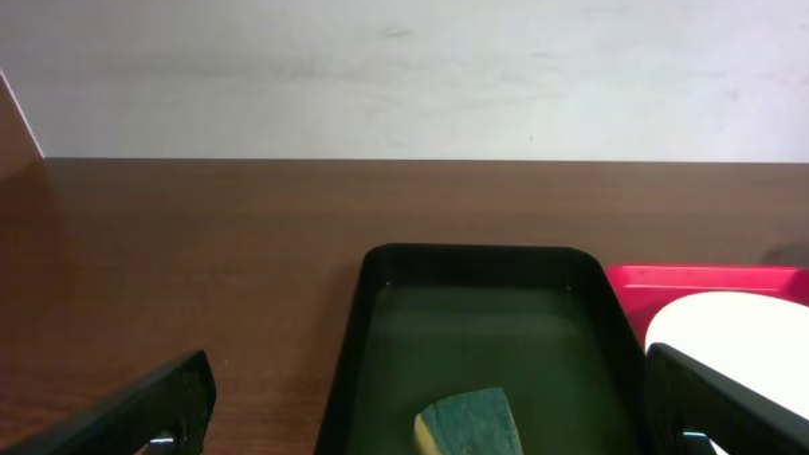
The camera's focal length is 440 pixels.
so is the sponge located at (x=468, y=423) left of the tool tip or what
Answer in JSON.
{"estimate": false}
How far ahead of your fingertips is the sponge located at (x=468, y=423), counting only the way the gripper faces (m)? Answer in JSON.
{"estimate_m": 0.089}
